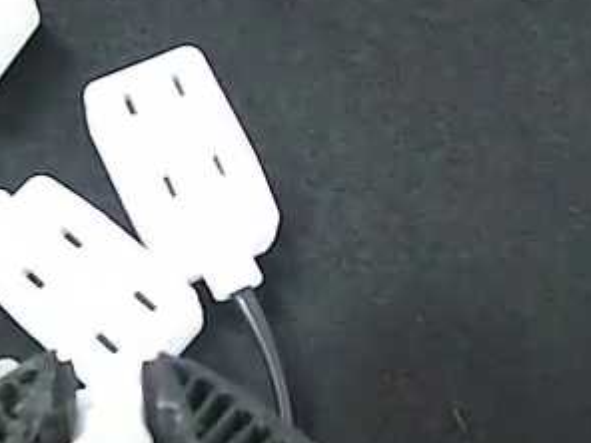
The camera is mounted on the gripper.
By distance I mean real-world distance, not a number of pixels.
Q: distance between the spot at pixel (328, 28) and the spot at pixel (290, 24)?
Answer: 0.009 metres
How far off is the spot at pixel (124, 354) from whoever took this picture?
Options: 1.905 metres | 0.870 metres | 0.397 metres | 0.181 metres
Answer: 0.181 metres
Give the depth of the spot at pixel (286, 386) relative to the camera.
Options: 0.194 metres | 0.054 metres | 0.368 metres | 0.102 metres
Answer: 0.194 metres
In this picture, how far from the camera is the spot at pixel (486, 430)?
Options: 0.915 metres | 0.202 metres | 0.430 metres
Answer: 0.202 metres
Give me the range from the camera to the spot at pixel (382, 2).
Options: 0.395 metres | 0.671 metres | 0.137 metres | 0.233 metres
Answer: 0.233 metres
